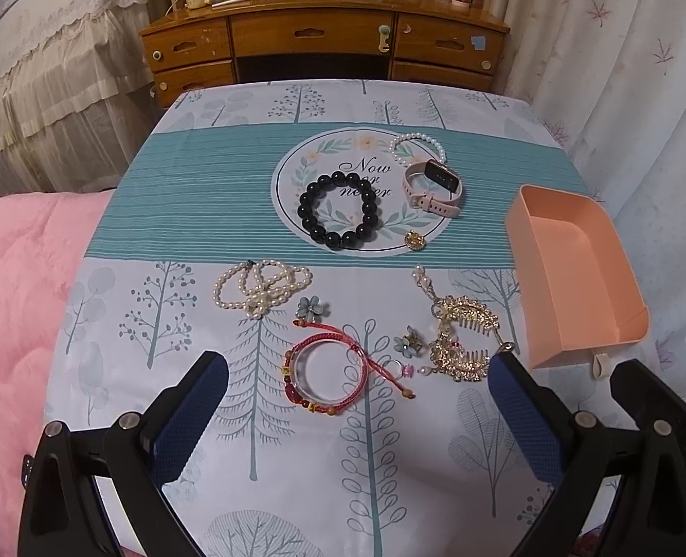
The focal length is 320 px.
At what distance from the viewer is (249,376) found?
0.230 meters

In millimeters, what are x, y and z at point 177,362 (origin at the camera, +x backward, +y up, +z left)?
(-232, -72, 138)

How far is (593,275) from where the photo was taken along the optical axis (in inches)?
10.68

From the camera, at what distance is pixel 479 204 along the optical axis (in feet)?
1.044

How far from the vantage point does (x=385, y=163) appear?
34.6cm

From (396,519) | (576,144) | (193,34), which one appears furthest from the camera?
(193,34)

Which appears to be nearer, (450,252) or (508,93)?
(450,252)

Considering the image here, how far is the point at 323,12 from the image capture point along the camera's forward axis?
65.3 cm

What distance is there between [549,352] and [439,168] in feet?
0.716

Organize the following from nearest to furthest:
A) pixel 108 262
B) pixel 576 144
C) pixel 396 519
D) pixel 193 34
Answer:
pixel 396 519
pixel 108 262
pixel 576 144
pixel 193 34

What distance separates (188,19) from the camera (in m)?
0.637

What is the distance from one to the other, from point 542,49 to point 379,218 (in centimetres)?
73.0

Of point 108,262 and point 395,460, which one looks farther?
point 108,262

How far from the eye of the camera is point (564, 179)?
1.150ft

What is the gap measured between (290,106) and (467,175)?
274mm

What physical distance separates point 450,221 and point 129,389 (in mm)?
346

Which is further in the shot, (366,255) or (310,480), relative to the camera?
(366,255)

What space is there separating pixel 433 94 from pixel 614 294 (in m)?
0.410

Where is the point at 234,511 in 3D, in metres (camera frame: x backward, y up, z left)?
(-0.175, -0.172, 0.082)

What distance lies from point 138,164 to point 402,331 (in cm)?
41.1

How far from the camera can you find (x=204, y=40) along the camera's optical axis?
710 millimetres

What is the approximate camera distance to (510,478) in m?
0.183

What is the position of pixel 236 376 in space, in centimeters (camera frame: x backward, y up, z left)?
(-22.9, -7.7, 8.3)
